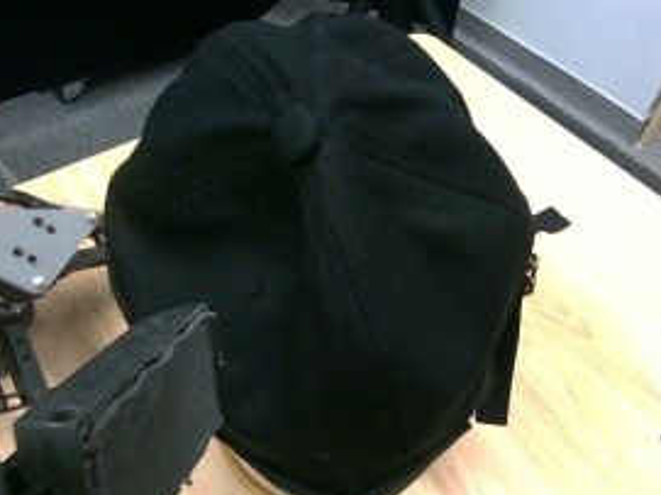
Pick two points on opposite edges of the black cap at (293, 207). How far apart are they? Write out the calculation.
Physical span ≈ 16.9 cm
Edge pixels: (191, 59), (455, 440)
Apparent span = √((455 - 191)² + (440 - 59)²) = 464 px
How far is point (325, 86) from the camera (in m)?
0.154
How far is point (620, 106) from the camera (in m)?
1.505
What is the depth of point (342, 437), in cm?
17.6
